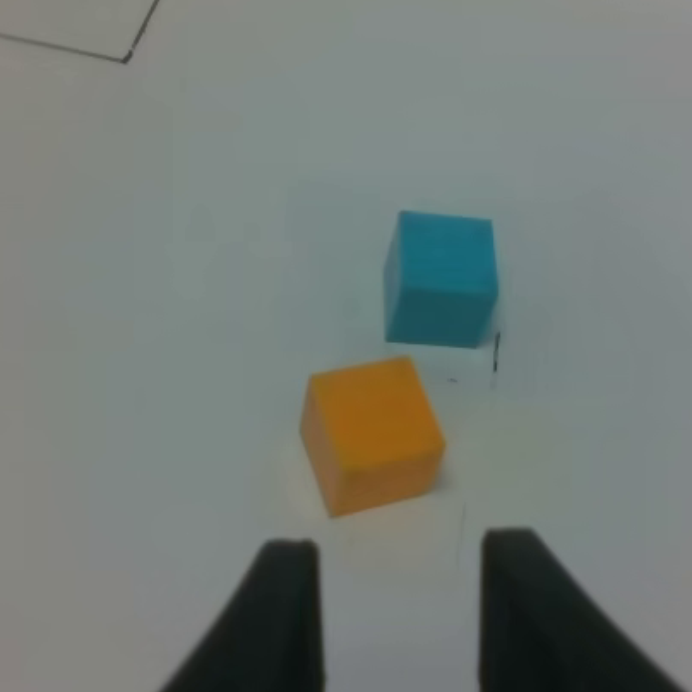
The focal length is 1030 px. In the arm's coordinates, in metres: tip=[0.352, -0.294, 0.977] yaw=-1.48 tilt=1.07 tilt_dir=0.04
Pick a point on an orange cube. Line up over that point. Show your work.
Orange cube: at (370, 435)
Where the gripper would land: below the picture
Gap right in the picture: about 0.021 m
Gap up in the picture: about 0.150 m
Picture right, in the arm's axes = (cos(yaw), sin(yaw)) = (cos(-1.48), sin(-1.48)) = (0.091, -0.996)
Picture up, in the arm's axes = (-sin(yaw), cos(yaw)) = (0.996, 0.091)
Move = gap right * picture right + gap up * picture up = 0.021 * (0.091, -0.996) + 0.150 * (0.996, 0.091) = (0.151, -0.007) m
Goal = tip + move = (0.352, -0.294) + (0.151, -0.007) = (0.503, -0.301) m
Length of the move = sqrt(0.151^2 + (-0.007)^2) = 0.151 m
Lined up before the move (within 0.02 m)? 0.151 >= 0.02, so no
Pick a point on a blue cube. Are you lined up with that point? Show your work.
Blue cube: at (439, 276)
Where the gripper would land: below the picture
Gap right in the picture: about 0.050 m
Gap up in the picture: about 0.226 m
Picture right, in the arm's axes = (cos(yaw), sin(yaw)) = (cos(-1.48), sin(-1.48)) = (0.091, -0.996)
Picture up, in the arm's axes = (-sin(yaw), cos(yaw)) = (0.996, 0.091)
Move = gap right * picture right + gap up * picture up = 0.050 * (0.091, -0.996) + 0.226 * (0.996, 0.091) = (0.230, -0.029) m
Goal = tip + move = (0.352, -0.294) + (0.230, -0.029) = (0.582, -0.323) m
Length of the move = sqrt(0.230^2 + (-0.029)^2) = 0.232 m
Lined up (within 0.02 m)? 0.232 >= 0.02, so no
